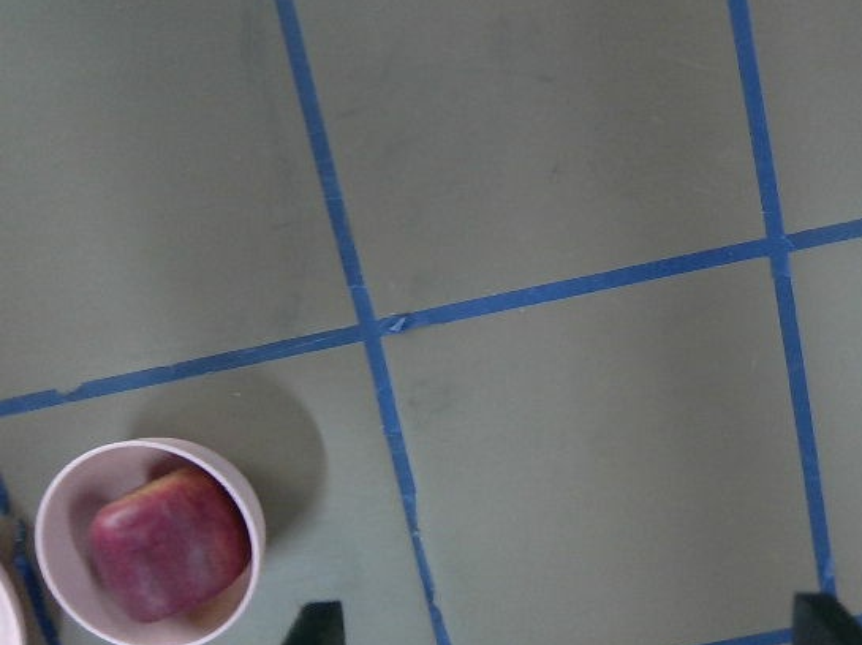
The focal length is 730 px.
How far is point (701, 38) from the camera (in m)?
0.387
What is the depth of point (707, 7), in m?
0.384
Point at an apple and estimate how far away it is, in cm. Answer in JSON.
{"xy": [168, 546], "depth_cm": 37.6}
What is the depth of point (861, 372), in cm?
42.0
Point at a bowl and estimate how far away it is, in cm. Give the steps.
Location: (64, 522)
Endpoints: (35, 545), (264, 545)
Span in the image = 264 - 35 = 229 px
Physical span ≈ 12.7 cm
Depth = focal length · physical span / span in the image = 730 · 12.7 / 229 = 40.5 cm
